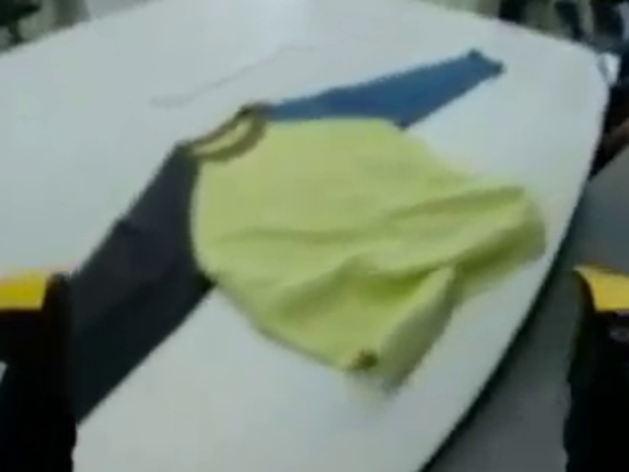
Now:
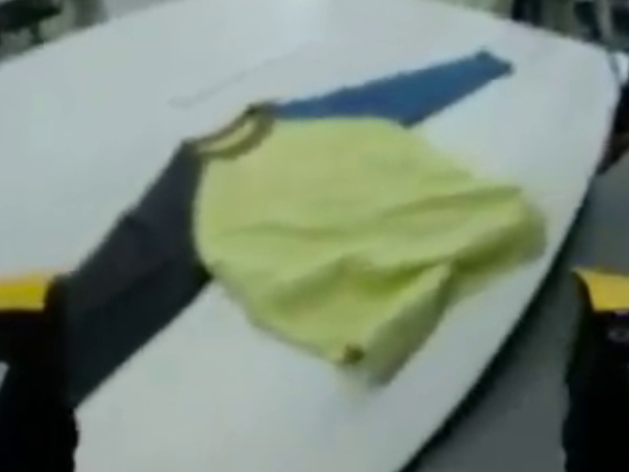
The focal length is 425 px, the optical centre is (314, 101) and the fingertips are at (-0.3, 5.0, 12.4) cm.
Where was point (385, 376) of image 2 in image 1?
[397, 381]
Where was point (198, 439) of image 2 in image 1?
[208, 452]
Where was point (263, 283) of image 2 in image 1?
[268, 290]
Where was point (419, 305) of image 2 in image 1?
[427, 308]
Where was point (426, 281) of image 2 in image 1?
[433, 284]
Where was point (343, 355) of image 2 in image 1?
[354, 361]
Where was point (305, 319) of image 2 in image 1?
[312, 326]
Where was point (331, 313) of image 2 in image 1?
[338, 319]
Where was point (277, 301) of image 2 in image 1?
[283, 308]
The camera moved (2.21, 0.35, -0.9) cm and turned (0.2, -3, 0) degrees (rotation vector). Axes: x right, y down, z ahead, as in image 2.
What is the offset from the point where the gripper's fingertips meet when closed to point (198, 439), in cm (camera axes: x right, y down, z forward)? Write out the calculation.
Match in image 1: (208, 452)
Lens distortion: too large to triangulate
Depth ~ 23.1 cm
Right of the camera ~ -8.7 cm
Down from the camera ~ 25.0 cm
Offset = (right, down, depth) - fingertips = (-8.7, 25.0, 23.1) - (-0.3, 5.0, 12.4) = (-8.4, 20.0, 10.7) cm
Would the fingertips close on that exact spot? no
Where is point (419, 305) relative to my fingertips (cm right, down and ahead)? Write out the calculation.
Match in image 1: (427, 308)
Lens distortion: too large to triangulate
Depth ~ 30.6 cm
Right of the camera ~ 8.4 cm
Down from the camera ~ 16.4 cm
Offset = (right, down, depth) - fingertips = (8.4, 16.4, 30.6) - (-0.3, 5.0, 12.4) = (8.7, 11.4, 18.2) cm
Would the fingertips close on that exact spot? no
